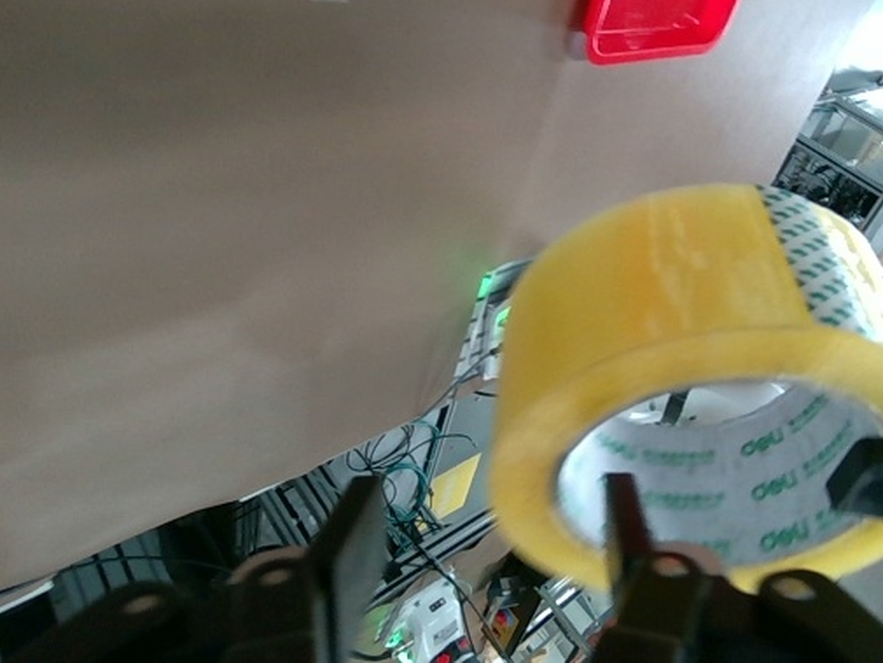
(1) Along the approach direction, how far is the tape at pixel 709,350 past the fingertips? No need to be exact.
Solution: 0.03 m
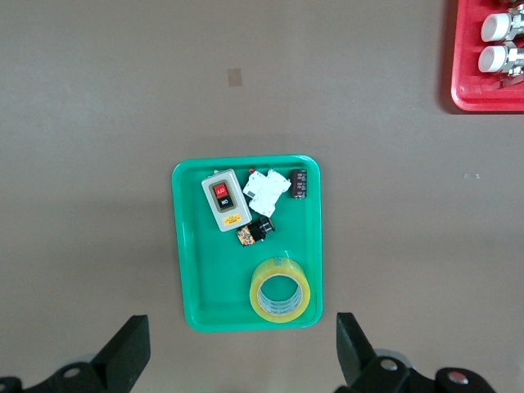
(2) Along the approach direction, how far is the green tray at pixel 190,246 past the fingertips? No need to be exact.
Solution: 0.42 m
